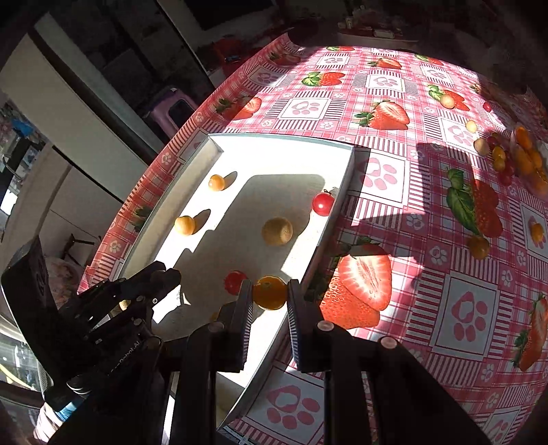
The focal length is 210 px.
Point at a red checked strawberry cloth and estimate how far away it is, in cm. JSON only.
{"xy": [349, 80], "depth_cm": 29.7}
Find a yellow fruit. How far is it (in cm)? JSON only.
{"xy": [271, 289], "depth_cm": 11.8}
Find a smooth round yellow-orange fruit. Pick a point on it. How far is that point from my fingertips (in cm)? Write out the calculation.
Where the fingertips would meet: pixel (270, 291), depth: about 12.9 cm
Smooth round yellow-orange fruit: pixel (276, 232), depth: about 18.3 cm
Forward = object depth - fingertip depth = 18.3 - 12.9 = 5.4 cm
Right of the fingertips: about 0.6 cm
Down from the fingertips: about -3.7 cm
Distance = sqrt(forward^2 + right^2 + down^2) = sqrt(5.4^2 + 0.6^2 + (-3.7)^2) = 6.6 cm
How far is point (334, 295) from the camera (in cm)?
16.5
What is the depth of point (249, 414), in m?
0.137
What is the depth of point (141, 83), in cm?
107.1
